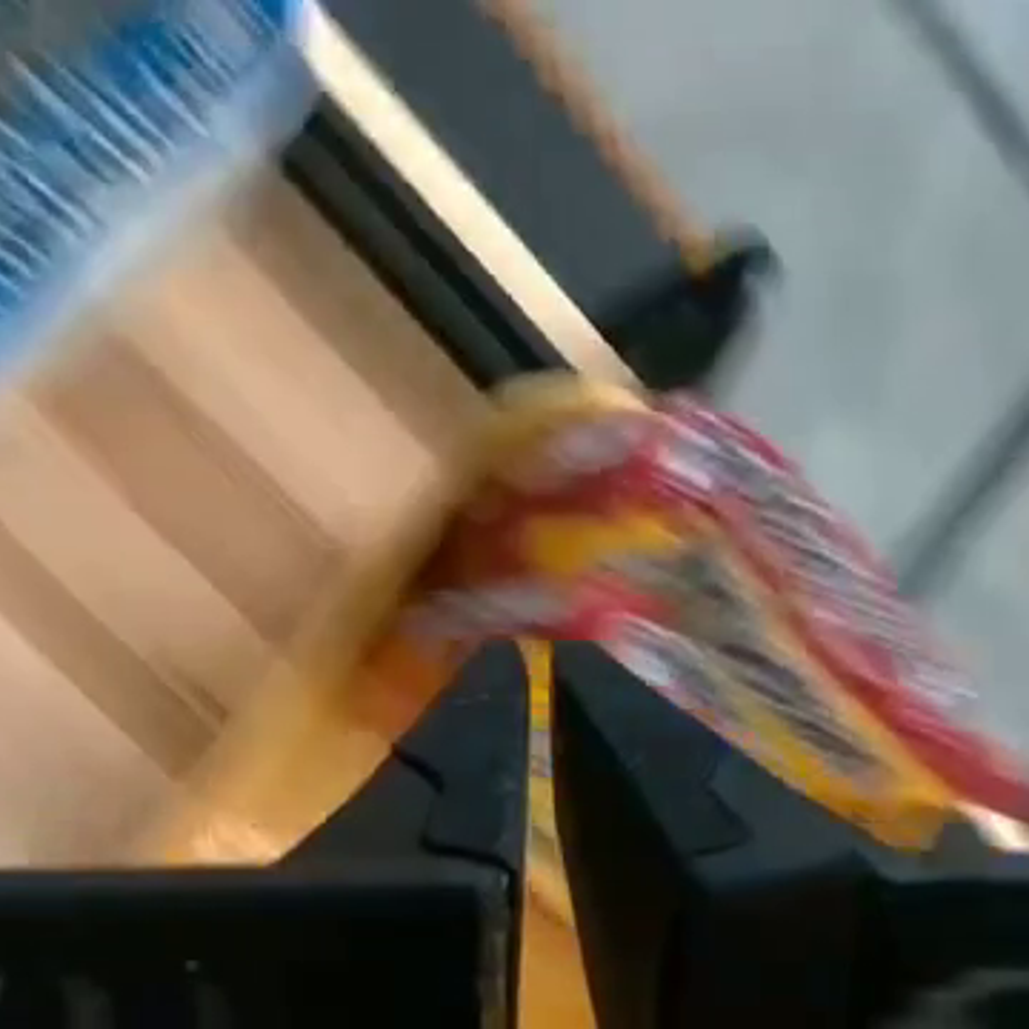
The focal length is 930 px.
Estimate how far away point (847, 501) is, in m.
1.36
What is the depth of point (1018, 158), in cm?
151.0
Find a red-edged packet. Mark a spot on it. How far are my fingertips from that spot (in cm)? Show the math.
Where the fingertips would meet: pixel (548, 672), depth ≈ 10.9 cm
Red-edged packet: pixel (813, 555), depth ≈ 19.5 cm
Forward = object depth - fingertip depth = 19.5 - 10.9 = 8.6 cm
Right of the fingertips ≈ 6.4 cm
Down from the fingertips ≈ -1.0 cm
Distance = √(forward² + right² + down²) = √(8.6² + 6.4² + (-1.0)²) = 10.8 cm
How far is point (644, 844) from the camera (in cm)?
6.9
